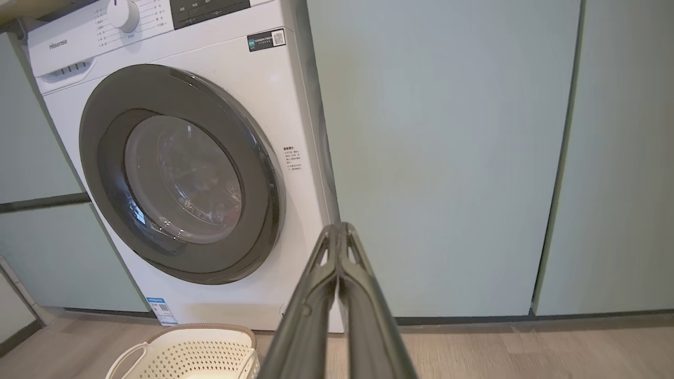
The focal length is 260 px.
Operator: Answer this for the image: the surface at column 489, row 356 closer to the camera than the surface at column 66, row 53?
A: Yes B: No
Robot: B
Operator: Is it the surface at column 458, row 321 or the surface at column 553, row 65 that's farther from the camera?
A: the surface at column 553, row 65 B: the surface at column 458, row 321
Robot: B
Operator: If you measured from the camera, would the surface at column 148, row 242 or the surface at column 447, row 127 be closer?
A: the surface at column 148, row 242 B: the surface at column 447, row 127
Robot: B
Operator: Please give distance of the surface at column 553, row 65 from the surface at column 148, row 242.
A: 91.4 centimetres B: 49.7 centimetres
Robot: A
